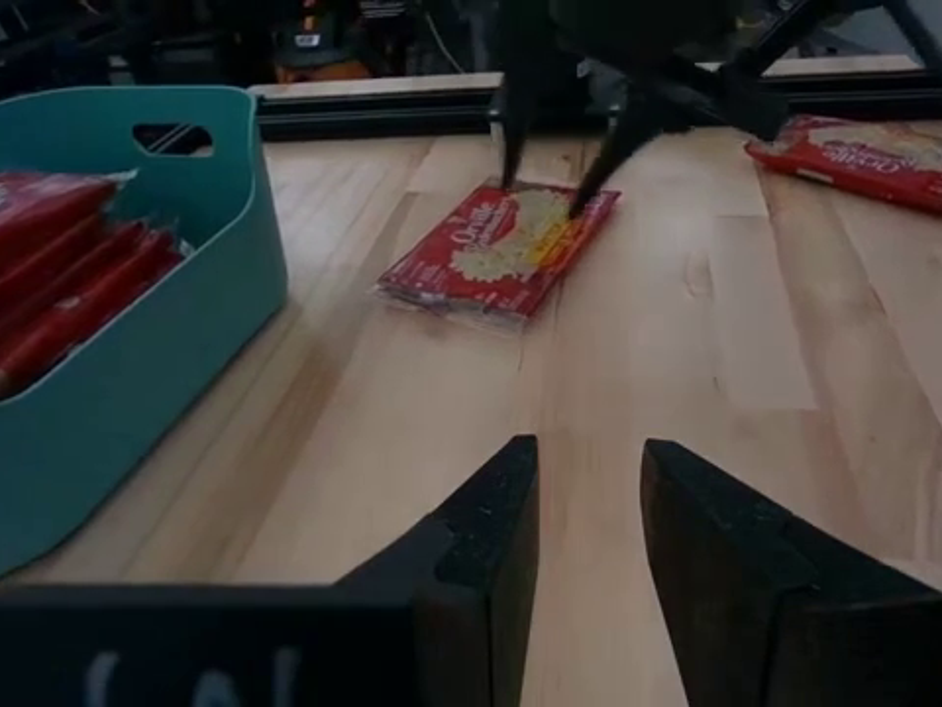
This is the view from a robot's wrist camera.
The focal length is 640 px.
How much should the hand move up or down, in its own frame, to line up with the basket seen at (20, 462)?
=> down: 6.2 cm
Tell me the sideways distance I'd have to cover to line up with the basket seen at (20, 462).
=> left: 20.8 cm
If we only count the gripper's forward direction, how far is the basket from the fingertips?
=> around 11.3 cm
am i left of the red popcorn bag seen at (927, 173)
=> yes
